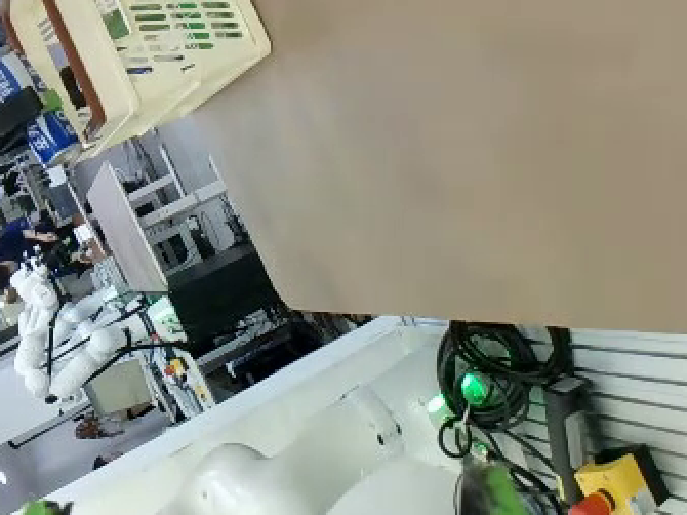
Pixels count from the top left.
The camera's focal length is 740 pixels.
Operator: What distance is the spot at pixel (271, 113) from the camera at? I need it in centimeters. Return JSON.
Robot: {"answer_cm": 84.6}
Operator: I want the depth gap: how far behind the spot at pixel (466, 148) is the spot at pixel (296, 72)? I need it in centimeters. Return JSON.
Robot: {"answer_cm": 18.6}
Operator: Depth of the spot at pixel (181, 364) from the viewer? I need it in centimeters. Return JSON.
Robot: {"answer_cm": 321.1}
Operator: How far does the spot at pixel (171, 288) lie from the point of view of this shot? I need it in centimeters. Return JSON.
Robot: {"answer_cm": 296.9}
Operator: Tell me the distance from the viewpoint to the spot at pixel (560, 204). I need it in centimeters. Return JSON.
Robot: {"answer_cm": 49.8}
